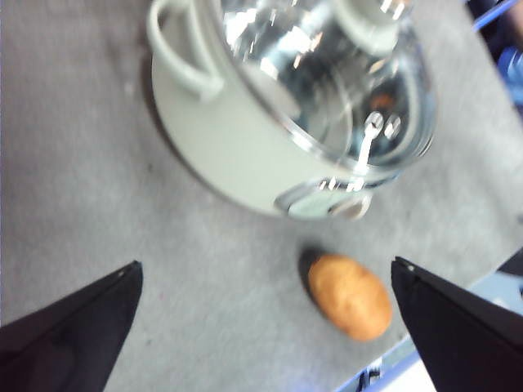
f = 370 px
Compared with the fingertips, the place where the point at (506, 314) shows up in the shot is lower.
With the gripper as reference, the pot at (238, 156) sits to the left.
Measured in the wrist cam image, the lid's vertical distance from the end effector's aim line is 54 millimetres up.
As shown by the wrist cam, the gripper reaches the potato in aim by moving down.
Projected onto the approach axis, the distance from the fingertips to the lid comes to 339 millimetres.
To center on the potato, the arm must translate right.
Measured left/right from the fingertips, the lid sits 69 millimetres to the right.
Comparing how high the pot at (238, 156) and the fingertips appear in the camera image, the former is higher.
